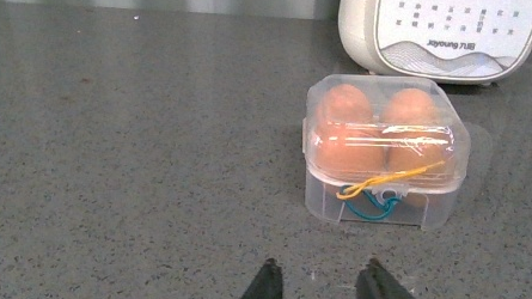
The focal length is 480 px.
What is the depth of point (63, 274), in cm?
25.8
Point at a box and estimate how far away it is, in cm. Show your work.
Location: (386, 139)
Opposite edges: (302, 145), (467, 156)
Apparent span = √((467 − 302)² + (156 − 145)²) = 165 px
Real span ≈ 9.9 cm
Distance = focal length × real span / apparent span = 480 × 9.9 / 165 = 28.8 cm
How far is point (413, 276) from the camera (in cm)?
26.9
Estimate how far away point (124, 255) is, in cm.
27.2
